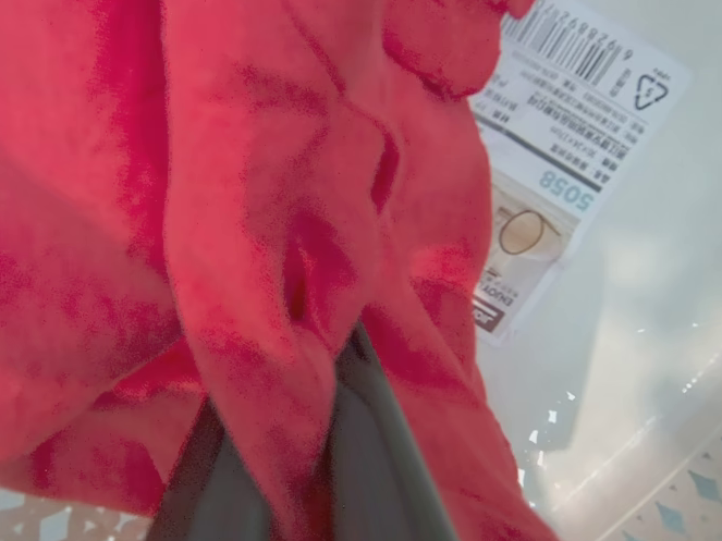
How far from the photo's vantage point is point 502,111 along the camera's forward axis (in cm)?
16.0

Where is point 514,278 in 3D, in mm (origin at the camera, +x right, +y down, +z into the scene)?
(47, 2, 174)

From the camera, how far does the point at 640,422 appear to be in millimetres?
187

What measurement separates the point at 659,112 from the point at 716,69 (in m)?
0.018

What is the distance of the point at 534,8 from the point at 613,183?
0.183ft

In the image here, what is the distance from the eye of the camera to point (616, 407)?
0.610ft

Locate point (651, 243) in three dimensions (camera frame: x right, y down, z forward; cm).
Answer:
(8.7, -0.8, 17.3)

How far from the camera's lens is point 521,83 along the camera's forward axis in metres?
0.158

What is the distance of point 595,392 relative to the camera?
7.27 inches

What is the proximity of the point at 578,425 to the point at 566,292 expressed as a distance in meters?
0.046

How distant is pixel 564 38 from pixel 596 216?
5.2 cm

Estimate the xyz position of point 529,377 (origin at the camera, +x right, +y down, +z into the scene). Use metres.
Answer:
(0.054, 0.034, 0.183)

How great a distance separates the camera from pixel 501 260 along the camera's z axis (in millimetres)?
172

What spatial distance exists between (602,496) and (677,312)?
0.066 m

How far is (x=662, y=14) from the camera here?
15.2 centimetres

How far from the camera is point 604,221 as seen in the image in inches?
6.72

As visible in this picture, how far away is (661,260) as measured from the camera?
0.572 feet

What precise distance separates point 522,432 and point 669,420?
4.6 centimetres
